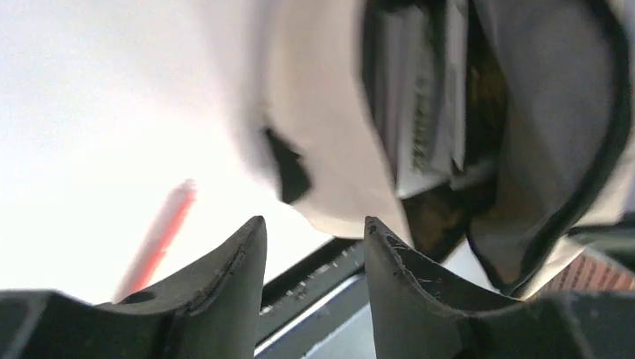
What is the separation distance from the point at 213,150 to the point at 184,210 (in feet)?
0.18

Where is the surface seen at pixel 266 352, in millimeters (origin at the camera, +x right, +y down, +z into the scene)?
(-60, 203, 440)

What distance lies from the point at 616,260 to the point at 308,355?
37.8cm

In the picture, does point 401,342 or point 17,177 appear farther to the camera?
point 17,177

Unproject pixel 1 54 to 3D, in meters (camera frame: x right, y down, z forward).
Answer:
(-0.171, -0.068, 0.202)

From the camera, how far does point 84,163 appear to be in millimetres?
247

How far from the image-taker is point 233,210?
1.095 feet

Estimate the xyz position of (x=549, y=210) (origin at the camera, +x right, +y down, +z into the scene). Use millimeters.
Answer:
(144, 19, 231)

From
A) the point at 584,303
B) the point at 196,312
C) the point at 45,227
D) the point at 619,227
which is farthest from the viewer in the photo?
the point at 45,227

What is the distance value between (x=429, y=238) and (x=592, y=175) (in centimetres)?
15.1

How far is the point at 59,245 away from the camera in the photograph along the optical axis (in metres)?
0.26

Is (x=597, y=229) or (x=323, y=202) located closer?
(x=597, y=229)

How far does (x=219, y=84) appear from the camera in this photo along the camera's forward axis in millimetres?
280

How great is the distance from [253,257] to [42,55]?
0.20 metres

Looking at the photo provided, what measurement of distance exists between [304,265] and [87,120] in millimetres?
263

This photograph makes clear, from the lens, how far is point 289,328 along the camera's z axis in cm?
44.7

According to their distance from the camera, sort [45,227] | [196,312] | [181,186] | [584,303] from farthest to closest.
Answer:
1. [181,186]
2. [45,227]
3. [196,312]
4. [584,303]

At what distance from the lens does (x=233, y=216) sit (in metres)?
0.34

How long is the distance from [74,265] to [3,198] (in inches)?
2.65

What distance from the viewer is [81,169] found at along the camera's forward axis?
248 millimetres

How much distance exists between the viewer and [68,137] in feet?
0.77

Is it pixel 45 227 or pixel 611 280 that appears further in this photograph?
pixel 611 280

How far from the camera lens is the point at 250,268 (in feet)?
0.35
